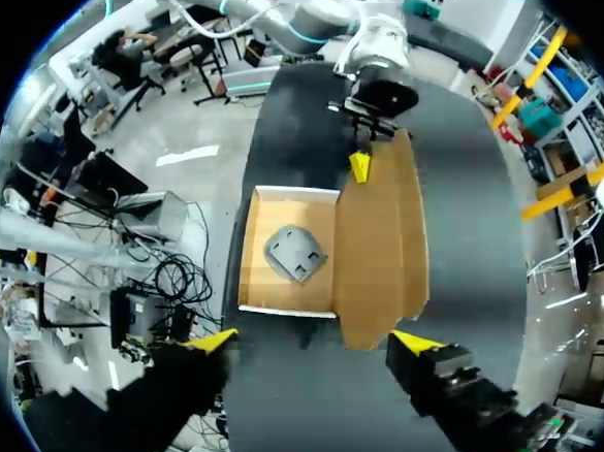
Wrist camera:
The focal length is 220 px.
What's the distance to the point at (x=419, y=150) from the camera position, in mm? 417
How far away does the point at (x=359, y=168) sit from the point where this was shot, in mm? 275
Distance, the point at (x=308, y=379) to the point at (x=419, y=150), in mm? 515
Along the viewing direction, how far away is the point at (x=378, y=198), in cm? 24.1
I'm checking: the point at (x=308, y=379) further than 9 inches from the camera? yes
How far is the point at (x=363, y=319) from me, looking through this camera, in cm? 22.0
